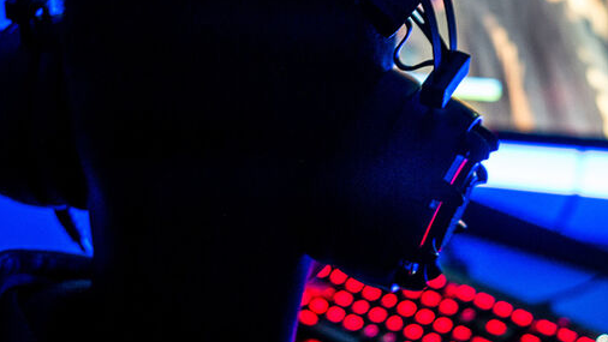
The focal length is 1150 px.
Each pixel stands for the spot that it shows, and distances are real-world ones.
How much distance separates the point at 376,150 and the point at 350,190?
3 cm

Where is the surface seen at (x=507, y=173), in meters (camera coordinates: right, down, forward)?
(0.25, 0.00, 1.41)

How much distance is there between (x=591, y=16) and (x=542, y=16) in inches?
2.1

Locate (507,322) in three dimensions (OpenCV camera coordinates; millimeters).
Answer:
(192, 143, 1081)

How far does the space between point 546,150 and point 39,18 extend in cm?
86

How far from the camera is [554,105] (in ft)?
4.22

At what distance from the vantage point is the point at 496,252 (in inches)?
49.8

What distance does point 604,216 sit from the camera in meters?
1.32

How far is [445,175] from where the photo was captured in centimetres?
64

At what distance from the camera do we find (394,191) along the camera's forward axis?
0.63 metres

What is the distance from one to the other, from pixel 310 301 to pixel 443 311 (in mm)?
131

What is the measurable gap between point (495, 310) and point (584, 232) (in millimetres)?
240

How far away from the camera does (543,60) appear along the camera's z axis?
1266 millimetres

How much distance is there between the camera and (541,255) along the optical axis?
4.11ft

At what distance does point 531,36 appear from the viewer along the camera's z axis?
1.25 m

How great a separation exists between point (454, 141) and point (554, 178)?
791 mm

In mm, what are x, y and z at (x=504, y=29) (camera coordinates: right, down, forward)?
(221, -157, 1259)

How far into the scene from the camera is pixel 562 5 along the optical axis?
1225 millimetres
